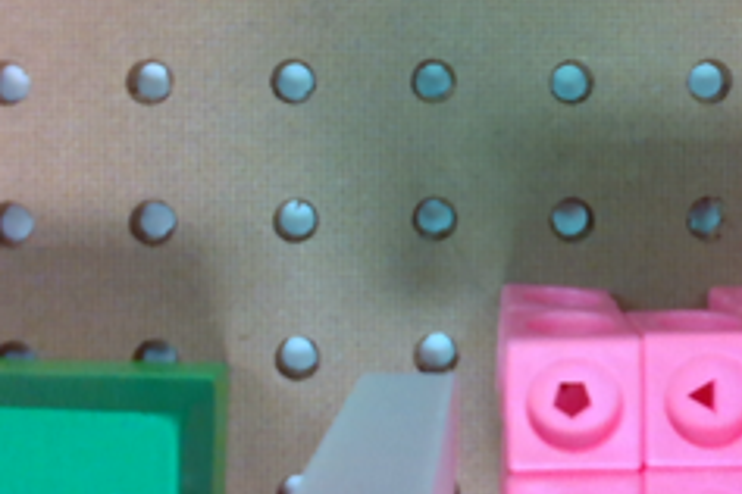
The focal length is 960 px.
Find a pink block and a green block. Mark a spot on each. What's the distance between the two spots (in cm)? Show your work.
Pink block: pixel (712, 367), depth ~ 13.8 cm
Green block: pixel (114, 445), depth ~ 14.5 cm
Difference in the image plane ~ 8.9 cm
Depth difference = 14.5 - 13.8 = 0.7 cm
Straight-line distance = sqrt(difference in the image plane**2 + depth difference**2) = sqrt(8.9**2 + 0.7**2) = 8.9 cm
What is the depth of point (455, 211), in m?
0.176
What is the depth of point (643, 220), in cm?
17.7
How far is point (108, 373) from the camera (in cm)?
16.8
